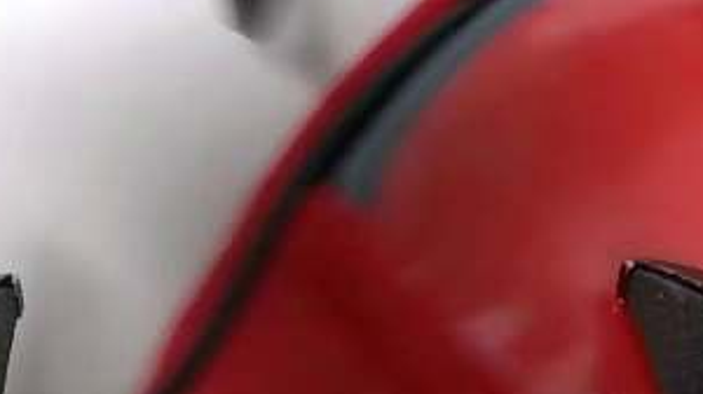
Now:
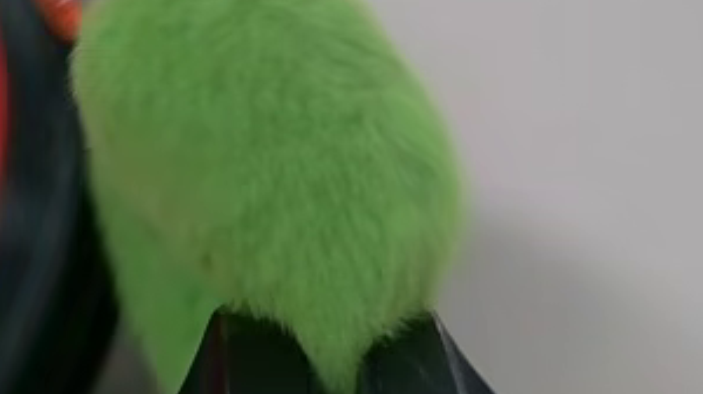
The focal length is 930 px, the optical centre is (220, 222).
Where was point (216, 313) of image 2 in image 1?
on the gripper
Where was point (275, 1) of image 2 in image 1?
out of view
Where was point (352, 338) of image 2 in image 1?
moved
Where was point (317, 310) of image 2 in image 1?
moved
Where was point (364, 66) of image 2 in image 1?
moved
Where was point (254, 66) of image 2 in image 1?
out of view
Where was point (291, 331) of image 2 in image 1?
moved
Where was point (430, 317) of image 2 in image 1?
on the gripper
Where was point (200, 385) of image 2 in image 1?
on the gripper
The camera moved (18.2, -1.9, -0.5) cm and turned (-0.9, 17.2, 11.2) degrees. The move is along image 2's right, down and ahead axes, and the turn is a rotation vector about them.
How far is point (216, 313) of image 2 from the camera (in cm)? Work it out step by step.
Match in image 1: it moves with the camera, so can't triangulate
Depth by eye ≈ 8.4 cm
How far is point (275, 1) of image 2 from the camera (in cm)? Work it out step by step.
Match in image 1: out of view, so can't triangulate
Depth by eye ≈ 8.9 cm
